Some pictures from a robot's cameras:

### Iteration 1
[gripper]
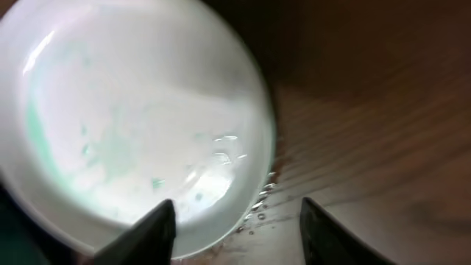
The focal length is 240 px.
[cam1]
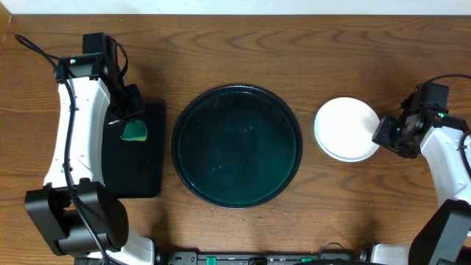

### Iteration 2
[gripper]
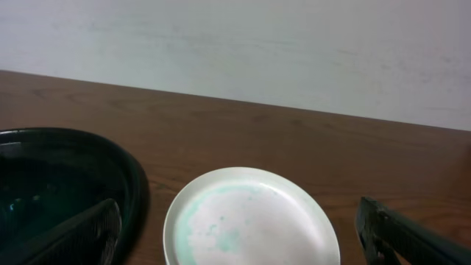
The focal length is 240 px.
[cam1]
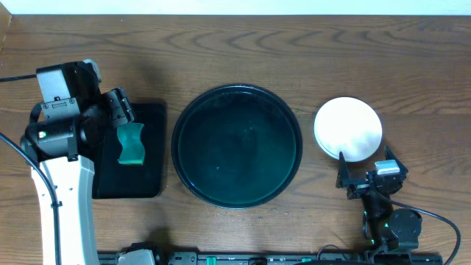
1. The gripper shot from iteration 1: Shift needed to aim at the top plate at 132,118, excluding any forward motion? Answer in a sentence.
It needs 7.1 cm to the left and 1.0 cm up.
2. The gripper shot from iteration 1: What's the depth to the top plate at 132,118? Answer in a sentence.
It's roughly 16.6 cm from the lens.
